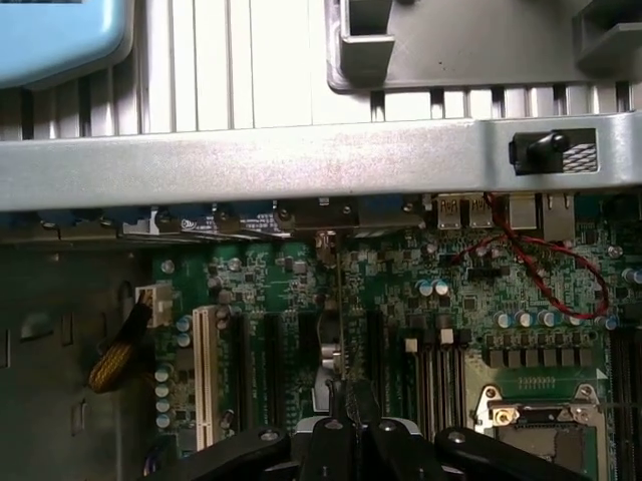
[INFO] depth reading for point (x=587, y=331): 23.4 cm
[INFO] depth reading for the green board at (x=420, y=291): 23.1 cm
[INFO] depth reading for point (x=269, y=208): 12.6 cm
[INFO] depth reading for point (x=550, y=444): 23.2 cm
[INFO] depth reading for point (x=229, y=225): 13.5 cm
